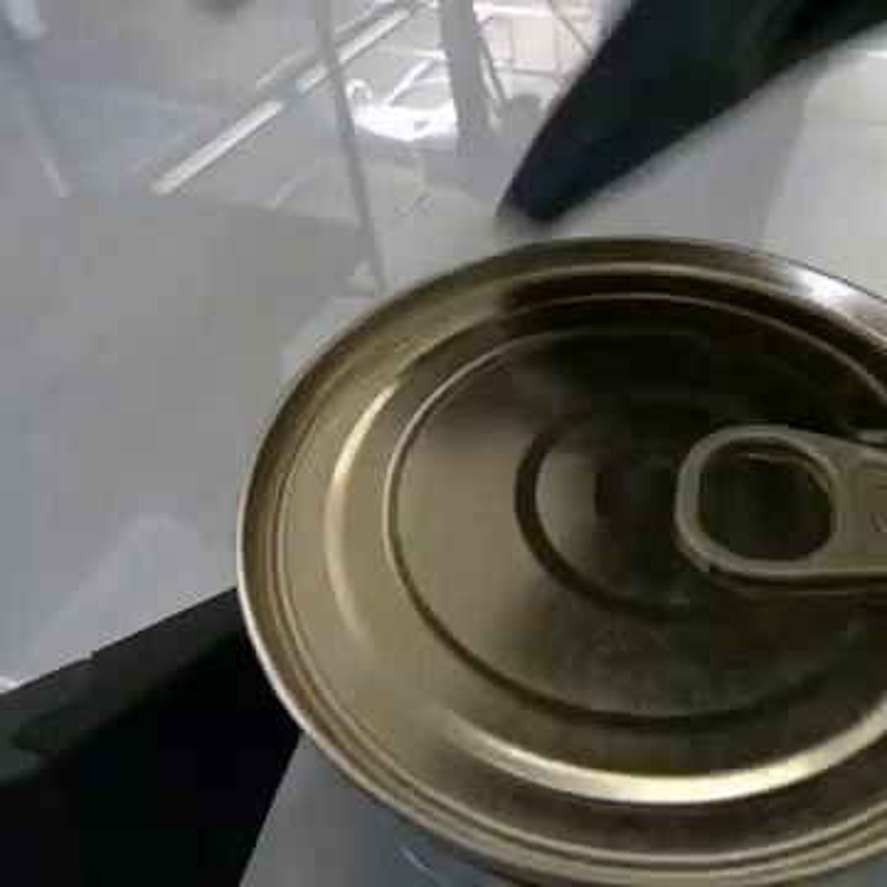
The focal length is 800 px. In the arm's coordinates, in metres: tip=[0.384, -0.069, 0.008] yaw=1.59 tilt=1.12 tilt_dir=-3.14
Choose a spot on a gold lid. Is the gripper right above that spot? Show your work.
Gold lid: pixel (651, 548)
Going straight down, the gripper lands at: (633, 590)
Offset right in the image ≈ -0.001 m
Offset up in the image ≈ -0.010 m, after correcting for the viewing angle (in raw pixels, the point is above the landing spot)
Image right, in the arm's axes = (cos(yaw), sin(yaw)) = (cos(1.59), sin(1.59)) = (-0.019, 1.000)
Image up, in the arm's axes = (-sin(yaw), cos(yaw)) = (-1.000, -0.019)
Move = offset right × image right + offset up × image up = -0.001 × (-0.019, 1.000) + (-0.010) × (-1.000, -0.019) = (0.010, -0.001) m
New position = tip + move = (0.384, -0.069) + (0.010, -0.001) = (0.394, -0.070) m
Length of the move = √(0.010² + (-0.001)²) = 0.010 m
Lined up (within 0.02 m)? 0.010 < 0.02, so yes
